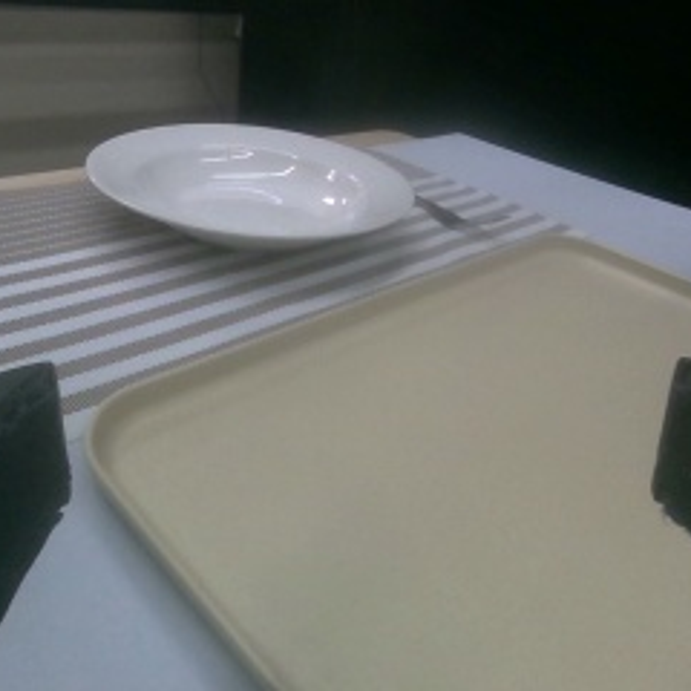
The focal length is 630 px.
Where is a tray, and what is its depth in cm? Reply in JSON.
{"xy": [375, 476], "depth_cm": 23.5}
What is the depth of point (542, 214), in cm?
51.8
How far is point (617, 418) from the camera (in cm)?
28.3
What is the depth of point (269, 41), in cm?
150.9
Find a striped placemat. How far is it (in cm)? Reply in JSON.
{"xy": [18, 277], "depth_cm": 33.1}
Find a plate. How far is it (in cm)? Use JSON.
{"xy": [260, 188], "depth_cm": 46.9}
